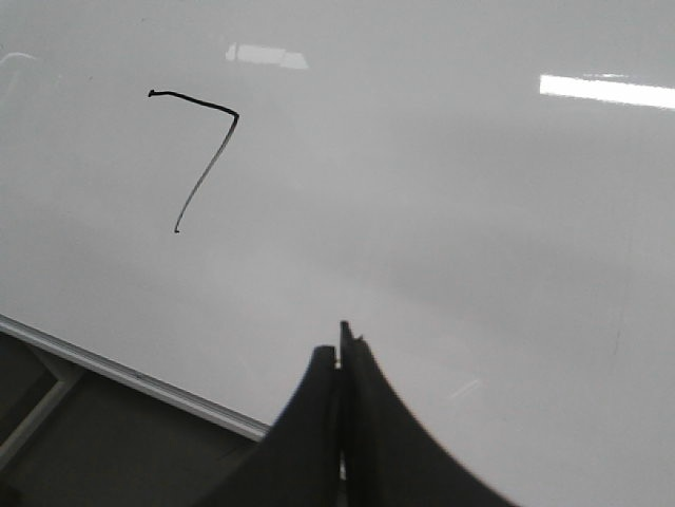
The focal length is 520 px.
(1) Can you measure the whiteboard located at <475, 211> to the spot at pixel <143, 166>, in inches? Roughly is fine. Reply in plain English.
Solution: The whiteboard located at <475, 211> and the spot at pixel <143, 166> are 11 in apart.
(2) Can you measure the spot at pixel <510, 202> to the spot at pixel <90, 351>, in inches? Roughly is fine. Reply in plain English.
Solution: The spot at pixel <510, 202> and the spot at pixel <90, 351> are 16 in apart.
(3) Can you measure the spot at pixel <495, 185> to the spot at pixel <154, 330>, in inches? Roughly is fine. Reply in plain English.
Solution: The spot at pixel <495, 185> and the spot at pixel <154, 330> are 13 in apart.
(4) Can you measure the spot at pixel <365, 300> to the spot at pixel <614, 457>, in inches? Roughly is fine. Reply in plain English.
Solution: The spot at pixel <365, 300> and the spot at pixel <614, 457> are 7 in apart.
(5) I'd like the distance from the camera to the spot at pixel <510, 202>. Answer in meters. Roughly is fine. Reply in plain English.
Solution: The camera sees the spot at pixel <510, 202> at a depth of 0.31 m.
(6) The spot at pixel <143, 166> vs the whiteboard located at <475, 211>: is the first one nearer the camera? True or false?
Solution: False.
